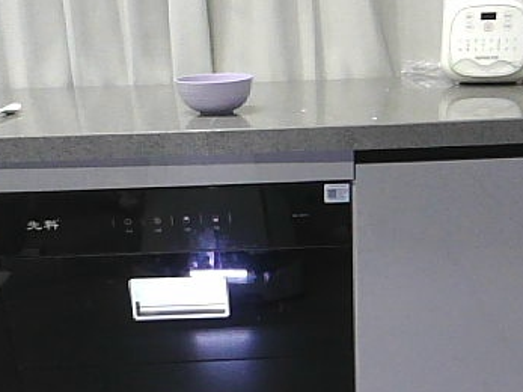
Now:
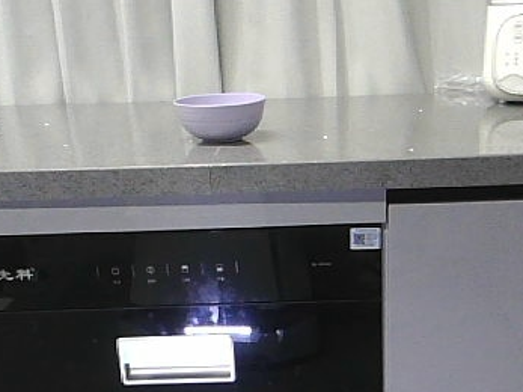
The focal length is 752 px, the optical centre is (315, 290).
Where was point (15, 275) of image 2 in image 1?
[44, 225]
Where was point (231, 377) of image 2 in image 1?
[226, 313]
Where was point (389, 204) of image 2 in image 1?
[356, 163]
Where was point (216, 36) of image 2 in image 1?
[208, 27]
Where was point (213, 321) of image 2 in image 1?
[210, 265]
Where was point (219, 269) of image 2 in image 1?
[215, 219]
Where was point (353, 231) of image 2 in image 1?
[326, 187]
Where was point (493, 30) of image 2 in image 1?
[448, 21]
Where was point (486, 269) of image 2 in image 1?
[437, 218]
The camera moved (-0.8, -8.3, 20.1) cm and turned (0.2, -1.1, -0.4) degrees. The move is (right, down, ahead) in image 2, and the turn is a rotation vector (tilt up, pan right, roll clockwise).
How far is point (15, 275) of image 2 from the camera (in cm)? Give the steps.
Match in image 1: (44, 225)
Lens distortion: small
Corrected for the turn = (44, 225) rotated by (-0.2, 1.1, 0.4) degrees = (61, 226)
Parallax in y = 226 - 275 = -49 px
Pixels from centre = 226 - 290 = -64 px
Depth = (focal length · move down - pixels from centre · move ahead) / parallax = (752 · (-8.3) - (-64) · 20.1) / (-49) = (-6241.6 - (-1286.4)) / (-49) = -4955.2 / (-49) = 101.1 cm
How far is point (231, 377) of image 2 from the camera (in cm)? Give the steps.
Match in image 1: (226, 313)
Lens distortion: small
Corrected for the turn = (226, 313) rotated by (-0.2, 1.1, 0.4) degrees = (240, 315)
Parallax in y = 315 - 377 = -62 px
Pixels from centre = 315 - 290 = 25 px
Depth = (focal length · move down - pixels from centre · move ahead) / parallax = (752 · (-8.3) - 25 · 20.1) / (-62) = (-6241.6 - 502.5) / (-62) = -6744.1 / (-62) = 108.8 cm
